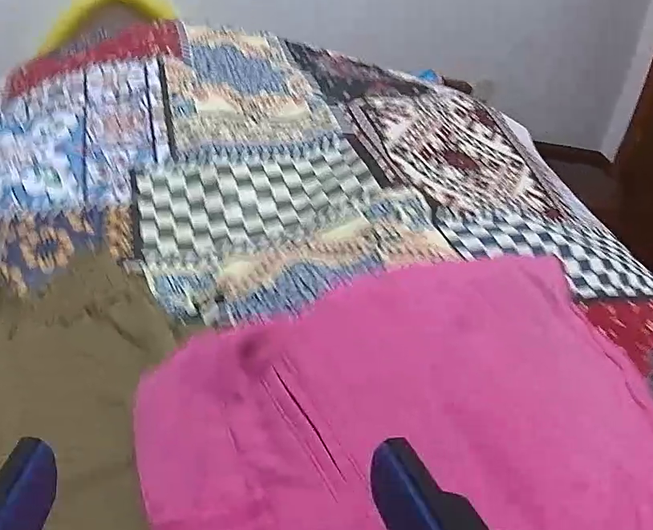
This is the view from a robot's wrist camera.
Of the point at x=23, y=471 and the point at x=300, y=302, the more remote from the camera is the point at x=300, y=302.
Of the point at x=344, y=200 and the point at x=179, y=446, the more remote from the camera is the point at x=344, y=200.
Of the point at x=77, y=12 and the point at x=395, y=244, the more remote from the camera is the point at x=77, y=12.
